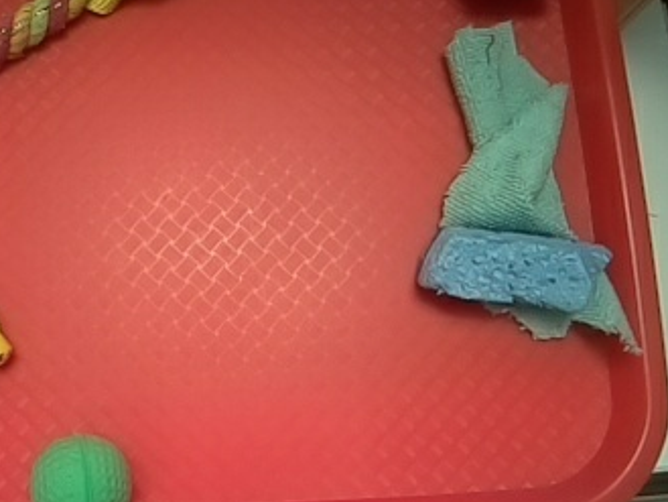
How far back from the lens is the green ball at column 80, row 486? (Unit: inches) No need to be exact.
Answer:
10 in
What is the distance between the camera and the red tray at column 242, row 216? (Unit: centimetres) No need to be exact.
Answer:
32 cm
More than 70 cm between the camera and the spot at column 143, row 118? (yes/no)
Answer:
No
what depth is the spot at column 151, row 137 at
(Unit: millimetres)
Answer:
319 mm
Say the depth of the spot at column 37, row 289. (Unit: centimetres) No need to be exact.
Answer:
29 cm
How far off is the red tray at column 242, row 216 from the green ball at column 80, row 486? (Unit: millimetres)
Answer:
143 mm
